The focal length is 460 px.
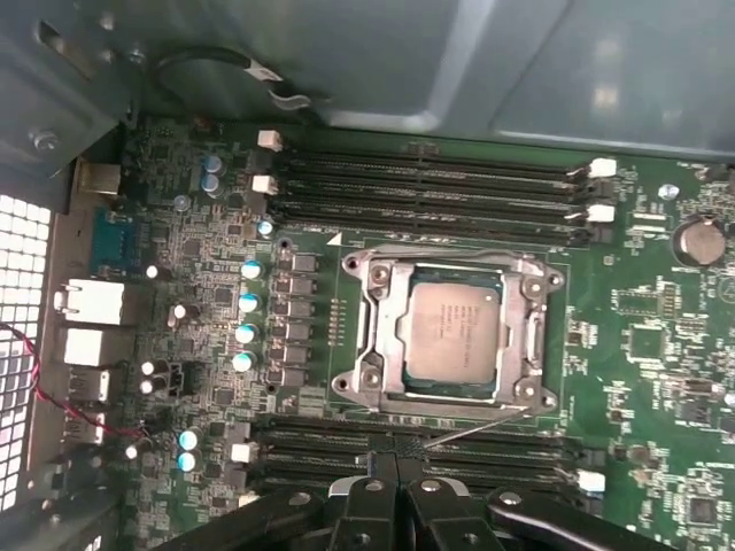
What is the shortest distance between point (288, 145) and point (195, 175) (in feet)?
0.159

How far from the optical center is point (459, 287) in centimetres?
20.6

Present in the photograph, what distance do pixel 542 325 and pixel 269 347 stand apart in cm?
12.7

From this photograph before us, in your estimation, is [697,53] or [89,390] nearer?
[697,53]

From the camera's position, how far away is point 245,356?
0.203 meters

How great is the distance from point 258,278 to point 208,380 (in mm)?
53

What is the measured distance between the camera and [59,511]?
7.24 inches

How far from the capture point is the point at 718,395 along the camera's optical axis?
212mm

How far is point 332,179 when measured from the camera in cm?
21.5

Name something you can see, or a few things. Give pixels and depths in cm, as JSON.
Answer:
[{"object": "green motherboard", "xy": [655, 346], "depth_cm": 21.3}, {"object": "retention lever", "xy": [471, 428], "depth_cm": 20.9}, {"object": "cpu", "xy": [454, 331], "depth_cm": 20.5}]

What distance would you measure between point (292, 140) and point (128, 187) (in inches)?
3.20

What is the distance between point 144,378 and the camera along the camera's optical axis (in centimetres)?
20.2

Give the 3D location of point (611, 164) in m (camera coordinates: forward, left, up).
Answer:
(0.199, -0.108, 0.052)

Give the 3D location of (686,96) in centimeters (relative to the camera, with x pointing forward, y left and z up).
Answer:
(16.7, -11.9, 6.9)

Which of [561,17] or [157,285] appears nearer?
[561,17]

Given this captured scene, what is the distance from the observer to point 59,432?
0.189 m

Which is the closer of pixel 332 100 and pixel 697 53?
pixel 697 53

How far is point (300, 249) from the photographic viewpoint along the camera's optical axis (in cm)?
21.5
